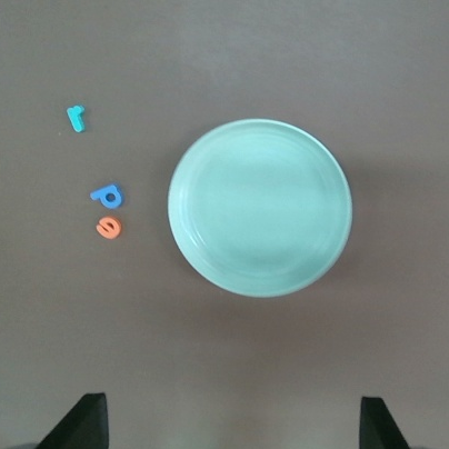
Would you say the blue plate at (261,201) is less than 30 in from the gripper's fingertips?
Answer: Yes
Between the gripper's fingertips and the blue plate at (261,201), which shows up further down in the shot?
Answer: The gripper's fingertips
